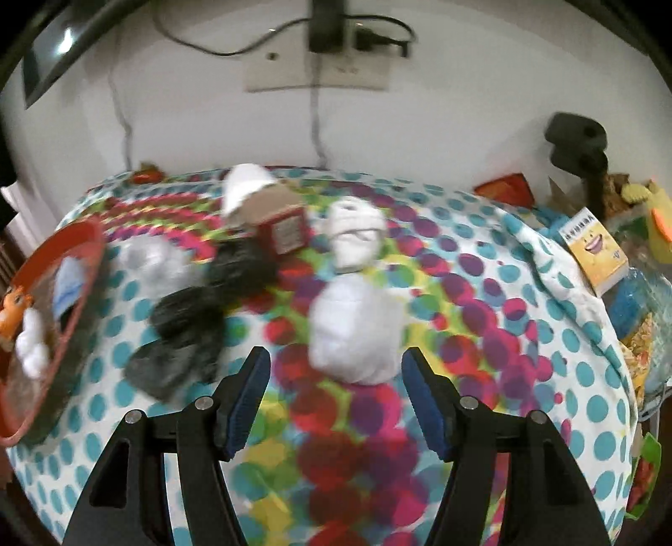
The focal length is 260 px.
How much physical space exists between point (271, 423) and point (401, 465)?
3.00 inches

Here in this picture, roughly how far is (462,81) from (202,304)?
1.071 ft

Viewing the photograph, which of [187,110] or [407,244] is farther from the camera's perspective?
[187,110]

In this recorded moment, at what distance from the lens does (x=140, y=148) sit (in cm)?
30.6

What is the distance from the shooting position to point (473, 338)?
16.2 cm

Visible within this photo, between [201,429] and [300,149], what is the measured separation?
12.67 inches

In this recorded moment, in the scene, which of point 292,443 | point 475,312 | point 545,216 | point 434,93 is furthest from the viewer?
point 545,216

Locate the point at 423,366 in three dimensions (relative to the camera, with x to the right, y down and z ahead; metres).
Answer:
(0.034, 0.032, 0.093)

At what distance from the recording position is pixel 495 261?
210 millimetres

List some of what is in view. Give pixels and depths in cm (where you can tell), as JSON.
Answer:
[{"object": "small box", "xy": [282, 223], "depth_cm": 18.7}, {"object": "silvery bag", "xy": [151, 261], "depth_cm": 15.3}, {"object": "yellow carton", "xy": [597, 252]}, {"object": "tray", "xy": [67, 336]}]

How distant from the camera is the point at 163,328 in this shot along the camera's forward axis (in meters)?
0.133

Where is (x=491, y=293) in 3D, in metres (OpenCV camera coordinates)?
(0.130, 0.007, 0.187)

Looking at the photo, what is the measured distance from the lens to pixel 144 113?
25.5 cm

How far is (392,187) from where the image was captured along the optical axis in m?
0.285

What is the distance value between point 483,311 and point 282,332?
150mm

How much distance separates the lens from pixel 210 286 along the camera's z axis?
0.161 metres

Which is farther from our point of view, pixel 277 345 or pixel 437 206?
pixel 437 206

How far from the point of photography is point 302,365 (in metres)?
0.153
